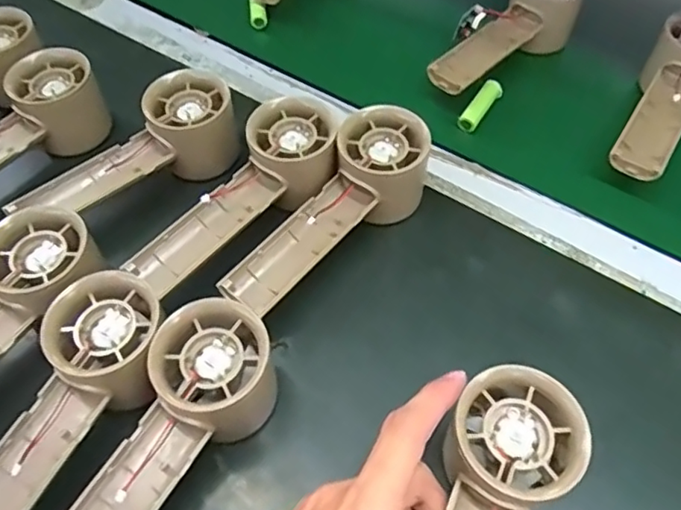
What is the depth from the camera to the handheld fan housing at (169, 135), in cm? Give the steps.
Edge pixels: (3, 208), (240, 146)
Physical size parallel to the image plane ≈ 16.2 cm
Size in the image = √((240 − 3)² + (208 − 146)²) = 245 px
Focal length ≈ 590 px
Depth = focal length × physical size ÷ size in the image = 590 × 16.2 ÷ 245 = 39.0 cm
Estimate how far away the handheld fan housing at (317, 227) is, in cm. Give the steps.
Edge pixels: (417, 116), (261, 317)
Physical size parallel to the image plane ≈ 15.5 cm
Size in the image = √((417 − 261)² + (317 − 116)²) = 254 px
Depth = focal length × physical size ÷ size in the image = 590 × 15.5 ÷ 254 = 36.0 cm
